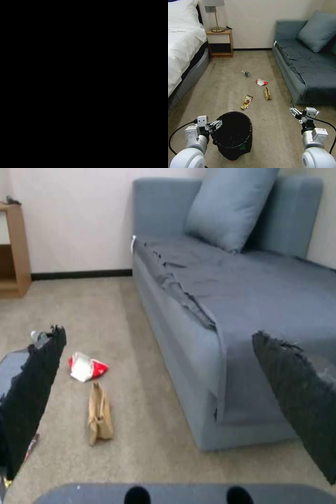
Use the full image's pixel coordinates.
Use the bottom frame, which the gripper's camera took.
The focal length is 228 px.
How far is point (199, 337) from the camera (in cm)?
57.7
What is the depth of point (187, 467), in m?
0.649
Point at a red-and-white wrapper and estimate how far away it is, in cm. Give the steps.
Location: (86, 367)
Endpoints: (68, 361), (100, 376)
Span in pixels = √((100 − 68)² + (376 − 361)²) = 35 px
Real span ≈ 14.5 cm
Distance = focal length × real span / span in pixels = 228 × 14.5 / 35 = 94.5 cm
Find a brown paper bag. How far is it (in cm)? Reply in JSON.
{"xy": [99, 414], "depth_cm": 74.0}
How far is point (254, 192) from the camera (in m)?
1.125
